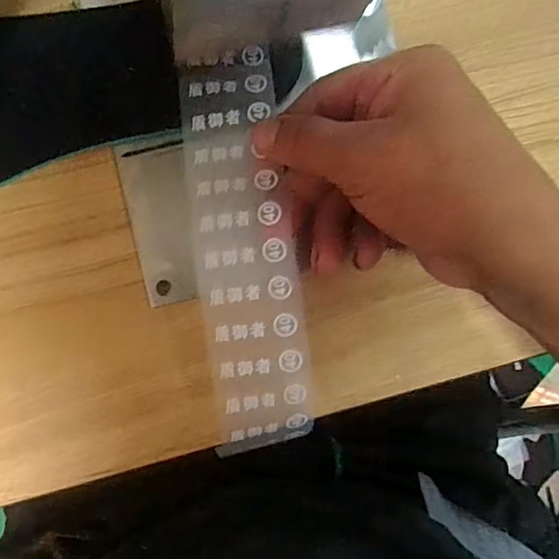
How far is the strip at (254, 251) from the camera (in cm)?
25.2
